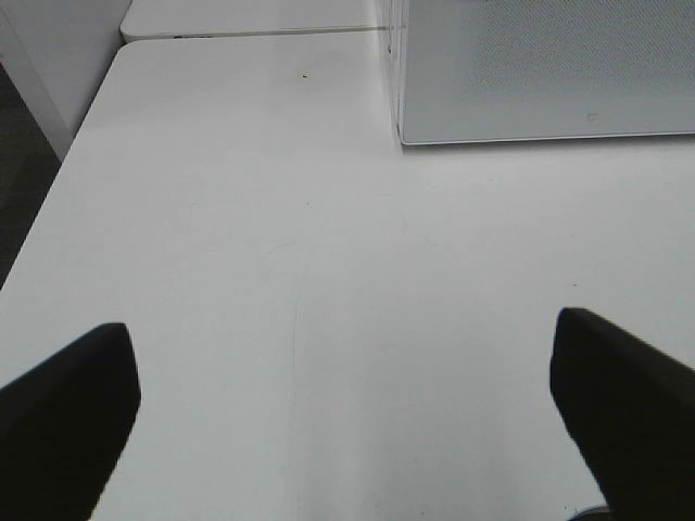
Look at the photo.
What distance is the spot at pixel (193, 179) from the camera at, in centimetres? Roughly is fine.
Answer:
54 centimetres
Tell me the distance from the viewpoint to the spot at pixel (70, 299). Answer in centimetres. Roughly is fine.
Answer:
45 centimetres
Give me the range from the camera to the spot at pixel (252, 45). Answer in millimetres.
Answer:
700 millimetres
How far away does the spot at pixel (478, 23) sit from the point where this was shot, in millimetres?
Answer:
437 millimetres
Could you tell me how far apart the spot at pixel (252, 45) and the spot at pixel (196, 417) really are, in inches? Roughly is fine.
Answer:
19 inches
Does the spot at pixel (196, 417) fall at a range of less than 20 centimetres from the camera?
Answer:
no
